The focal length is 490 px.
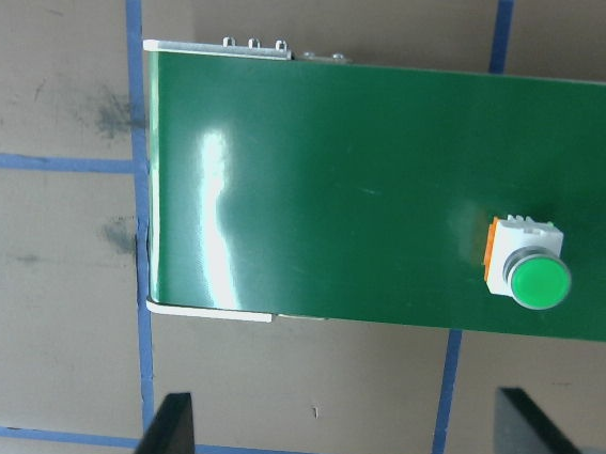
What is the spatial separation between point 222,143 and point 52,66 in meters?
0.16

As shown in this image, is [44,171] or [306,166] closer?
[306,166]

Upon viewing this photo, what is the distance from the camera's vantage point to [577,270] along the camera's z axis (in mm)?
288

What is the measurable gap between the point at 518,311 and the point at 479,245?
0.159 ft

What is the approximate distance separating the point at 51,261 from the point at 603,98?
0.39m

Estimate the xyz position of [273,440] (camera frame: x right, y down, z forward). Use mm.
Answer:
(-25, 178, 415)

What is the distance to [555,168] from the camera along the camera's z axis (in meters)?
0.28

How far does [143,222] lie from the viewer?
1.207 ft

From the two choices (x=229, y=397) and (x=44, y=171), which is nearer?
(x=44, y=171)

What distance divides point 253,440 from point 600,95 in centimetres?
35.5

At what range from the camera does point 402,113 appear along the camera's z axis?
271 mm

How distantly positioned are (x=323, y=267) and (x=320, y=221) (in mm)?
28

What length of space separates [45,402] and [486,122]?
40.4 cm

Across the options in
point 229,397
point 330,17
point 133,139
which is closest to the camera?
point 330,17

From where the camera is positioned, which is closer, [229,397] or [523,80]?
[523,80]

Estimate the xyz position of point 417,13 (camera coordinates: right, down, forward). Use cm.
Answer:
(7.4, -13.9, 31.9)

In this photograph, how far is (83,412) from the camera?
0.42 meters

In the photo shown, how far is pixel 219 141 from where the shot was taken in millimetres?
278

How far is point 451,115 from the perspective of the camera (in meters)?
0.27

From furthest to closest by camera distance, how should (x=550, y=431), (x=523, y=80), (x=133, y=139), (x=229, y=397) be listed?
(x=229, y=397), (x=133, y=139), (x=523, y=80), (x=550, y=431)

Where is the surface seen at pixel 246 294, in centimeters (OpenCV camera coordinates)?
(-3.4, 4.1, 30.1)

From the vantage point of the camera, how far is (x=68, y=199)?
36.6 centimetres

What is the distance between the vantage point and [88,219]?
14.55 inches
